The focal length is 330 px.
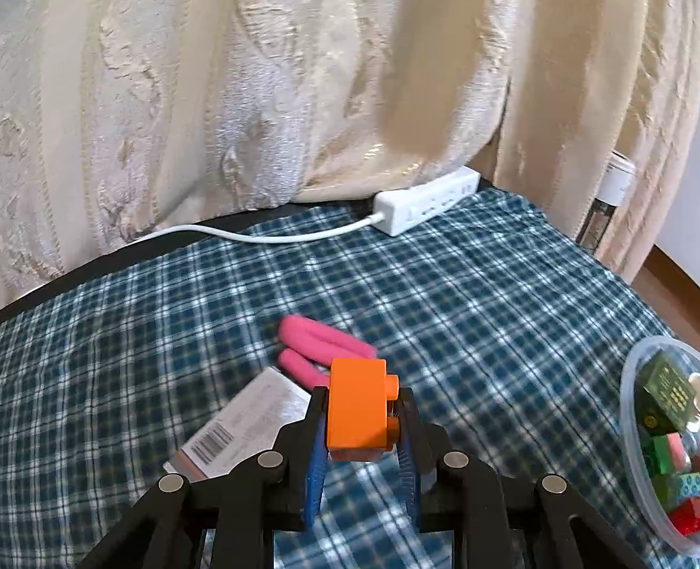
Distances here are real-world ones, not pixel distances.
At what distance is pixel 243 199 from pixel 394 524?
1.127 ft

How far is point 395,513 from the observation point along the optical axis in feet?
0.513

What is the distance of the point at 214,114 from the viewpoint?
0.250m

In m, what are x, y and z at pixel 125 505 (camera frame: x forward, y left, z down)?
(0.141, 0.150, 0.140)

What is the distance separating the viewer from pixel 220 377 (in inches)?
8.88

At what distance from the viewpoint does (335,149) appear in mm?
385

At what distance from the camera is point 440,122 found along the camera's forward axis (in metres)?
0.315

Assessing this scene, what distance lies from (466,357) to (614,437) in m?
0.151

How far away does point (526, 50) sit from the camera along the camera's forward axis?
1.224ft

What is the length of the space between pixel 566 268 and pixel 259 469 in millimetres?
397

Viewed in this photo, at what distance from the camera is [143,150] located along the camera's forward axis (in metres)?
0.279

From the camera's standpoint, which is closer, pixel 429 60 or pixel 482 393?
pixel 482 393

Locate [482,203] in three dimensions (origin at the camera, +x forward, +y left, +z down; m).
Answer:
(0.438, -0.189, -0.120)

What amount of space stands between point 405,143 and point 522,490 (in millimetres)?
368

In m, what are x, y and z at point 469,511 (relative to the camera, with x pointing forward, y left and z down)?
(0.053, -0.025, 0.046)

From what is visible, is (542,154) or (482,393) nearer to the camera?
(482,393)

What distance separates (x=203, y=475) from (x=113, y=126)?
33.0 cm

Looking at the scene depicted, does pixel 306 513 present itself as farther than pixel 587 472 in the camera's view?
No

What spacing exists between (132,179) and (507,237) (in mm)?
445

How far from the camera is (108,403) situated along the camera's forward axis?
197 mm

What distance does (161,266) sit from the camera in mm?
323

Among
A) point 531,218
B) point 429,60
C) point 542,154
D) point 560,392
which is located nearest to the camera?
point 560,392

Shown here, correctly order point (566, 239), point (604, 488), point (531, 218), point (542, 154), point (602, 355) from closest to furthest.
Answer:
point (604, 488) < point (602, 355) < point (566, 239) < point (531, 218) < point (542, 154)
